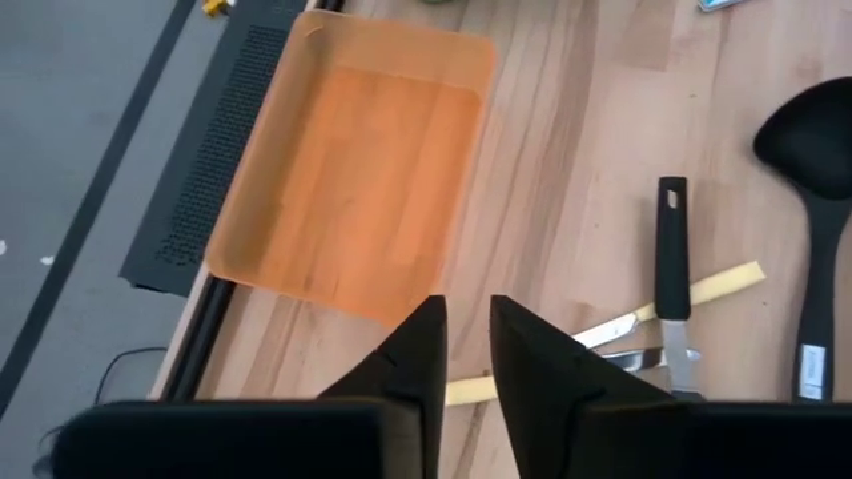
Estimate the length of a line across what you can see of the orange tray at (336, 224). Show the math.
True span ~ 19.4 cm
Opposite edges: (253, 130), (462, 189)
Apparent span = sqrt((462 - 253)**2 + (189 - 130)**2) = 217 px
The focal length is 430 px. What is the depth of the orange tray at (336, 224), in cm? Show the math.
Depth = focal length * true span / apparent span = 430 * 19.4 / 217 = 38.4 cm
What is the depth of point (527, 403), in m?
0.07
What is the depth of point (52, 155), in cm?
144.8
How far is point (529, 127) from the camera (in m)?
0.42
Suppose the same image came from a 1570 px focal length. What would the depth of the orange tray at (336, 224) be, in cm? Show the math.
Depth = focal length * true span / apparent span = 1570 * 19.4 / 217 = 140.4 cm
